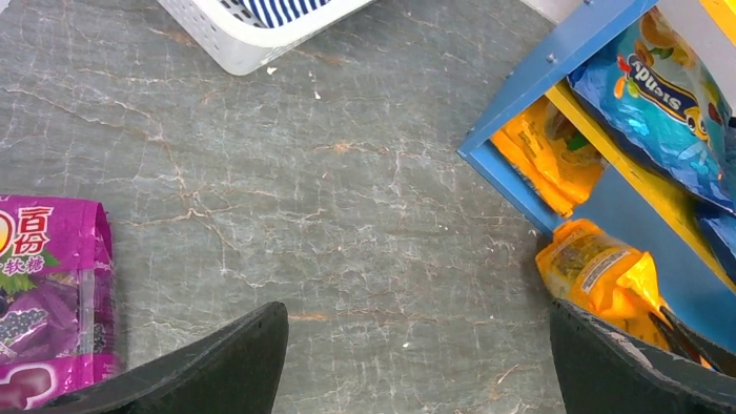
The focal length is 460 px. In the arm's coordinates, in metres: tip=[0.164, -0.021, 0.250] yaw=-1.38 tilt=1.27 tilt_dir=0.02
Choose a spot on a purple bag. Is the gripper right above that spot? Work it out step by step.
Purple bag: pixel (32, 299)
Spot straight below the gripper: (268, 372)
Offset right in the picture ≈ -0.143 m
Offset up in the picture ≈ 0.030 m
Picture right, in the arm's axes = (cos(yaw), sin(yaw)) = (cos(-1.38), sin(-1.38)) = (0.190, -0.982)
Picture up, in the arm's axes = (-sin(yaw), cos(yaw)) = (0.982, 0.190)
Move = offset right × picture right + offset up × picture up = -0.143 × (0.190, -0.982) + 0.030 × (0.982, 0.190) = (0.002, 0.146) m
New position = tip + move = (0.164, -0.021) + (0.002, 0.146) = (0.166, 0.125) m
Length of the move = √(0.002² + 0.146²) = 0.146 m
Lined up (within 0.02 m)? 0.146 ≥ 0.02, so no
